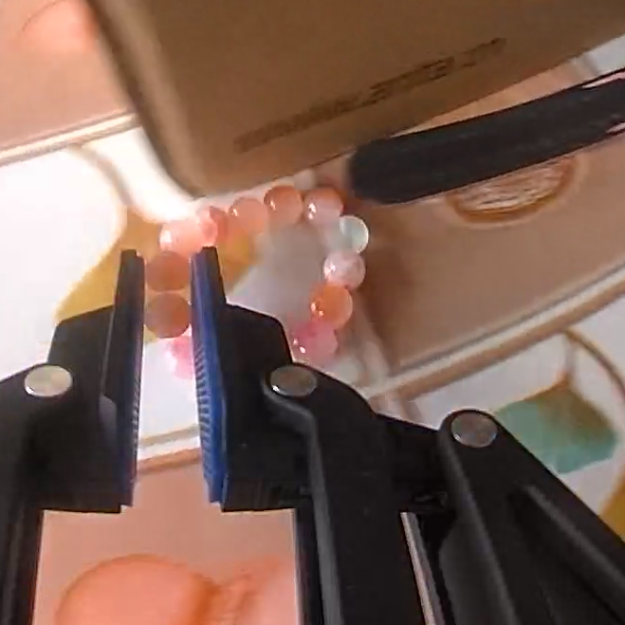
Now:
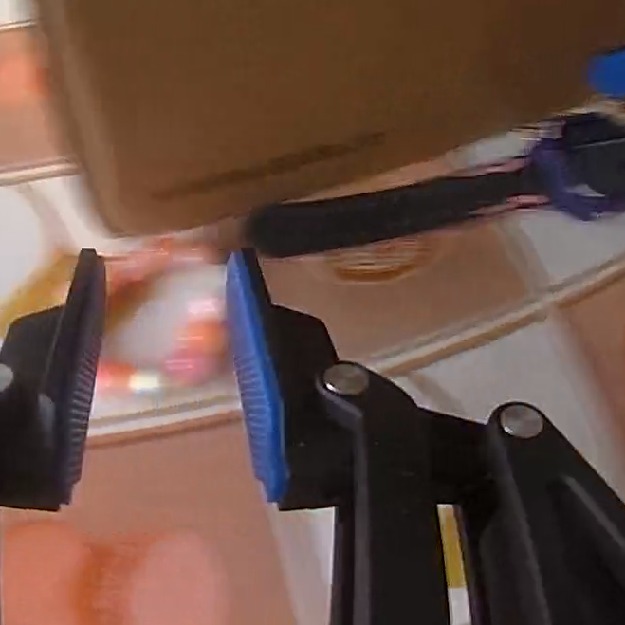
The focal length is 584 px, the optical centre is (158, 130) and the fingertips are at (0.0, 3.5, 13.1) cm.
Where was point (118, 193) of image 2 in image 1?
[189, 145]
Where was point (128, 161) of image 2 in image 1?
[196, 103]
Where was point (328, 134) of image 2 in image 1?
[433, 47]
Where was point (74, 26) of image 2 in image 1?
out of view
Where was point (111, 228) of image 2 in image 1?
[187, 188]
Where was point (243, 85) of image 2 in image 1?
out of view
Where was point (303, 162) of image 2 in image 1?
[409, 85]
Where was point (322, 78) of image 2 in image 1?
out of view
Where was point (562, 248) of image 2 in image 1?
out of view
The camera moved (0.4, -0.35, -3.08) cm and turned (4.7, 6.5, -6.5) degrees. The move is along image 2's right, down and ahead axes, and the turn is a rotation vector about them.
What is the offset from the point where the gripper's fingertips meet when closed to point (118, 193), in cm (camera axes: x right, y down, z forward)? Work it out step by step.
Match in image 1: (189, 145)
Lens distortion: small
Without the rotation = (189, 145) rotated by (-4.7, -6.5, 6.5) degrees = (118, 193)
Shift in x = 118 - 118 = 0 px, too small to triangulate
Estimated depth ≈ 16.1 cm
Right of the camera = (x - centre x) * depth / focal length = (118 - 158) * 16.1 / 584 = -1.1 cm
Down from the camera = (y - centre y) * depth / focal length = (193 - 130) * 16.1 / 584 = 1.7 cm
From the fingertips = (right, down, depth) - fingertips = (-1.1, 1.7, 16.1) - (0.0, 3.5, 13.1) = (-1.1, -1.8, 3.0) cm
Between the fingers? no
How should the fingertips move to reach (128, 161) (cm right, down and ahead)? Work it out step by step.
Match in image 1: (196, 103)
Lens distortion: small
Without the rotation = (196, 103) rotated by (-4.7, -6.5, 6.5) degrees = (130, 152)
Shift in y = 152 - 161 = -9 px, too small to triangulate
Estimated depth ≈ 15.3 cm
Right of the camera = (x - centre x) * depth / focal length = (128 - 158) * 15.3 / 584 = -0.8 cm
Down from the camera = (y - centre y) * depth / focal length = (161 - 130) * 15.3 / 584 = 0.8 cm
From the fingertips = (right, down, depth) - fingertips = (-0.8, 0.8, 15.3) - (0.0, 3.5, 13.1) = (-0.8, -2.7, 2.2) cm
Between the fingers? no
